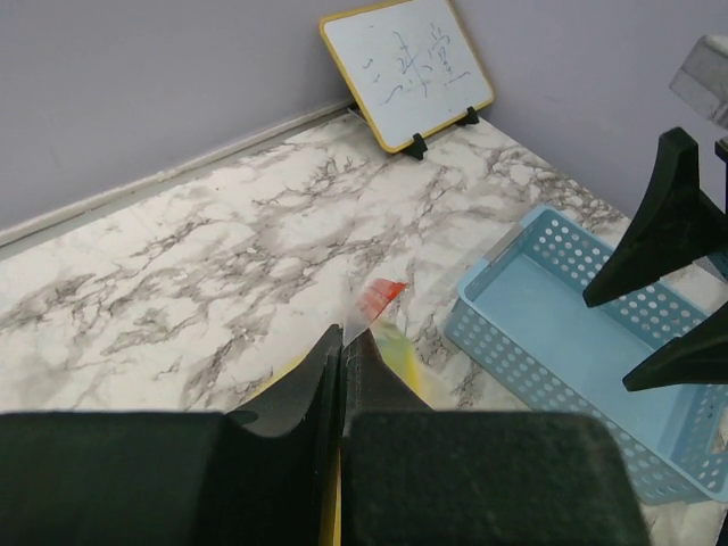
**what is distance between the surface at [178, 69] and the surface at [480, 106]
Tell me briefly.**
I'd say 50.2 centimeters.

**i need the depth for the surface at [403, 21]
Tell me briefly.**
71.3 centimeters, roughly.

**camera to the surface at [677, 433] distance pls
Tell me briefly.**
I'd estimate 48.3 centimeters.

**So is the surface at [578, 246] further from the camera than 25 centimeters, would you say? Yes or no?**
yes

